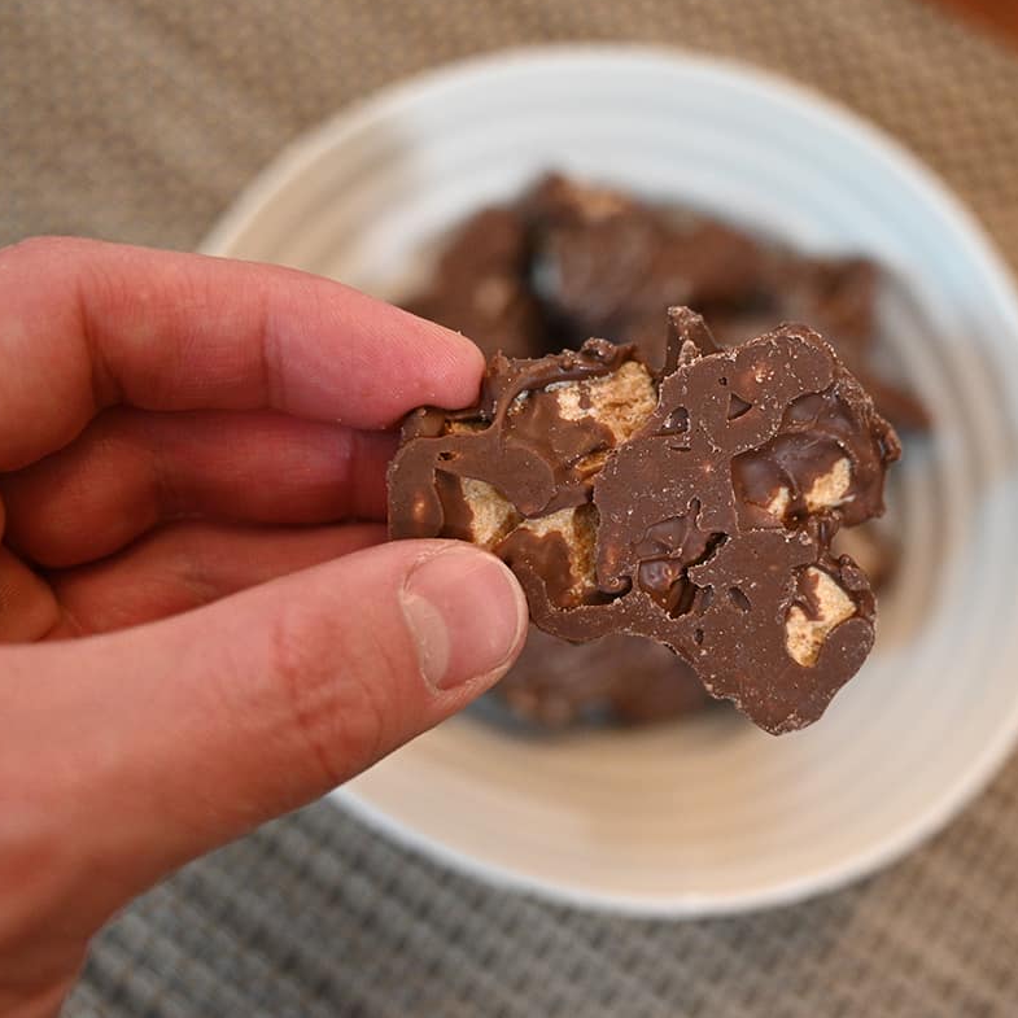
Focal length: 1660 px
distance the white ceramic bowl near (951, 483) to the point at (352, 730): 14.5 cm.
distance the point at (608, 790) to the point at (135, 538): 9.7 cm.
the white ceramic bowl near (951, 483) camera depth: 32.2 cm.
